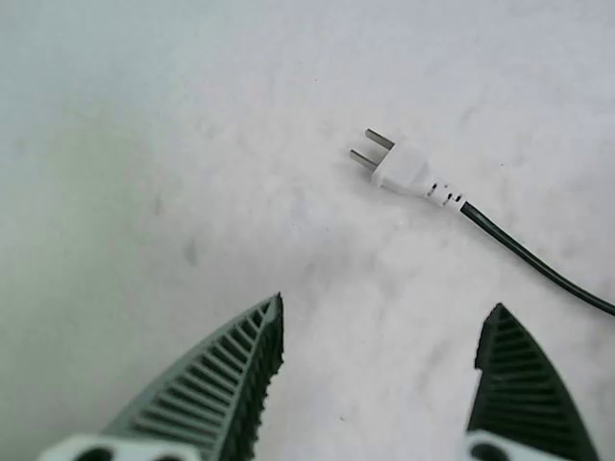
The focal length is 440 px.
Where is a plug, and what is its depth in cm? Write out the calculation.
Position in the image: (402, 172)
Edge pixels: (400, 193), (418, 150)
Span in the image = sqrt((418 - 400)^2 + (193 - 150)^2) = 47 px
True span ≈ 1.8 cm
Distance from the camera = focal length * true span / span in the image = 440 * 1.8 / 47 = 16.9 cm
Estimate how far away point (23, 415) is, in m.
0.16
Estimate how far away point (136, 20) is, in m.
0.19
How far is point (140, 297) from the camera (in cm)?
16.5
